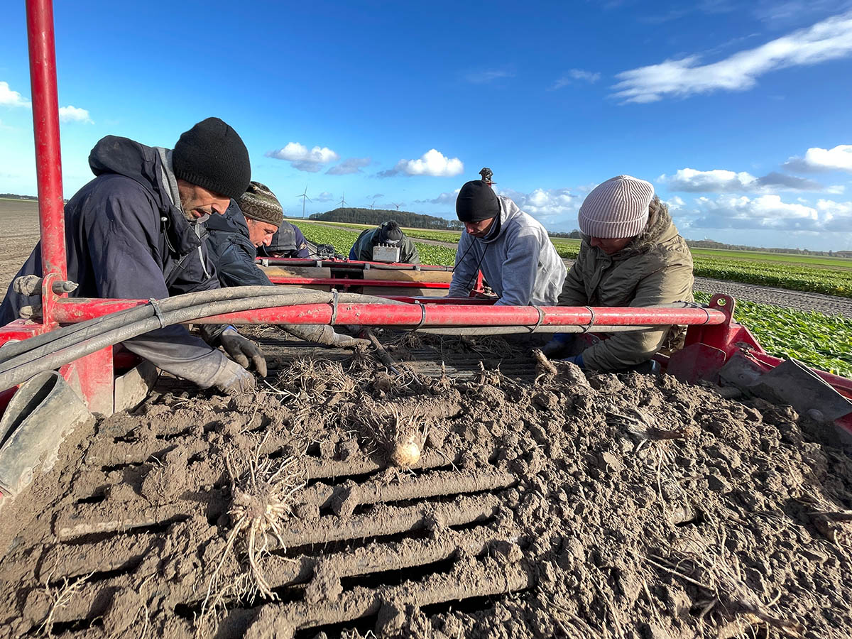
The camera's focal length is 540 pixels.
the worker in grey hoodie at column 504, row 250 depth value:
2.37 m
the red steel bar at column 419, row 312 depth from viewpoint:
1.26 m
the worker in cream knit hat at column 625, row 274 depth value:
1.80 m
